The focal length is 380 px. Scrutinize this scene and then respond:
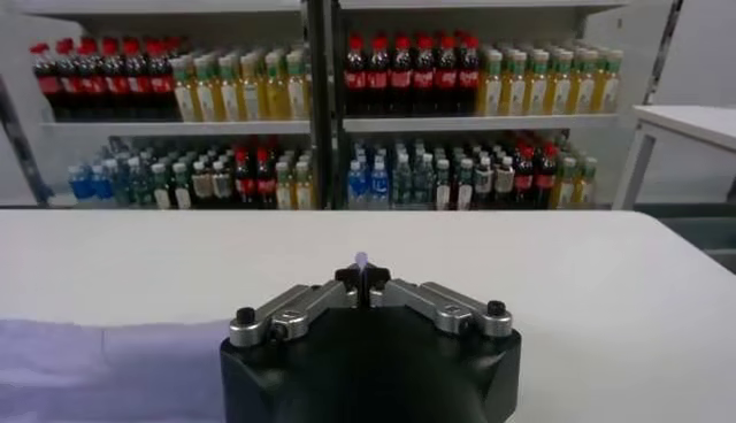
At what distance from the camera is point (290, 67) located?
46.60 inches

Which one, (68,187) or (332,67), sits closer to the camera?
(332,67)

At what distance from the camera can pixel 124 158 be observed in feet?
4.352

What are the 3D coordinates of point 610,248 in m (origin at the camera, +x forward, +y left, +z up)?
(0.398, -0.250, -0.034)

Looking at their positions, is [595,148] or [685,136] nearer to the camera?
[685,136]

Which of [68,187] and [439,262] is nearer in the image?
[439,262]

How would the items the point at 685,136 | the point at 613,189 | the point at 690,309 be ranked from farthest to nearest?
the point at 613,189, the point at 685,136, the point at 690,309

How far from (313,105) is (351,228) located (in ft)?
2.509

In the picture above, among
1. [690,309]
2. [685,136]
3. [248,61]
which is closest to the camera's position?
[690,309]

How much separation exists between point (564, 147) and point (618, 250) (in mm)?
1113

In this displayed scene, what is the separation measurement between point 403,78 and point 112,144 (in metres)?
1.201

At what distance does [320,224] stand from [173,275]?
16.3cm

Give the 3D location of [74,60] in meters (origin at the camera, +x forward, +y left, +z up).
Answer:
(1.170, 0.923, 0.482)

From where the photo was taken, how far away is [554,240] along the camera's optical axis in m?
0.414

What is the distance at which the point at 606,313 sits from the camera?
31.2 cm

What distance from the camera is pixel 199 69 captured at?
1179mm

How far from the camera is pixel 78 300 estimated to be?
33.6 cm

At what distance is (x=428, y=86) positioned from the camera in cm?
119.7

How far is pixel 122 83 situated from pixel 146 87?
0.243ft

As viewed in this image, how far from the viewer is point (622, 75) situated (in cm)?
118.0

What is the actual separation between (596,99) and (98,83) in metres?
1.576

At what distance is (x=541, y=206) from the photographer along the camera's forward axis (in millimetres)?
1342

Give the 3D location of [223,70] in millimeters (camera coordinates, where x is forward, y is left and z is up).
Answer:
(1182, 463, 452)
